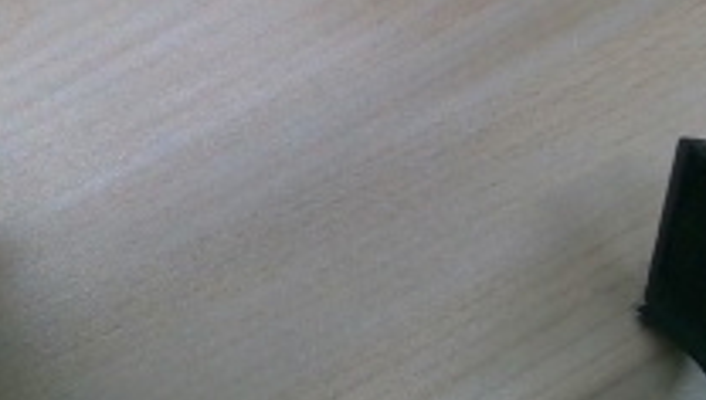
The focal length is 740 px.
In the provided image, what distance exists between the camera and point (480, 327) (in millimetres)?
100

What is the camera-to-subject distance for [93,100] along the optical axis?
0.10 metres

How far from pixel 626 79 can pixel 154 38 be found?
0.234 ft

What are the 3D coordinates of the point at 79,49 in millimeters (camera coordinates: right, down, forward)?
(-41, -23, 105)

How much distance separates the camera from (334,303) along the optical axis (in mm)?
97

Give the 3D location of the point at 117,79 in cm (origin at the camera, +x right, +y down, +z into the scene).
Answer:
(-3.5, -1.8, 10.4)

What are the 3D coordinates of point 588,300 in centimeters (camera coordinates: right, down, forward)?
(3.0, 1.3, 10.3)

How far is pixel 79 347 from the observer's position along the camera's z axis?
90 mm

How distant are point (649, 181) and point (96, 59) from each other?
0.08 m

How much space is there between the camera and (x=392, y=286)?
100 millimetres

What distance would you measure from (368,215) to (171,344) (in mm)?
31

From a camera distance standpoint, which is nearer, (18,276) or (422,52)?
(18,276)

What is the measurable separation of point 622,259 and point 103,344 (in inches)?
2.72

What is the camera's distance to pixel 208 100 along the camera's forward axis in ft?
0.34

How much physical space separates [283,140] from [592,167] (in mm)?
44

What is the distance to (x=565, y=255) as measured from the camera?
0.10 meters

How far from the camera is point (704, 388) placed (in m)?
0.10

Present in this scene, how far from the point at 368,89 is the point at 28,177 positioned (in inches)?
1.99

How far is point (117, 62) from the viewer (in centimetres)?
10.5
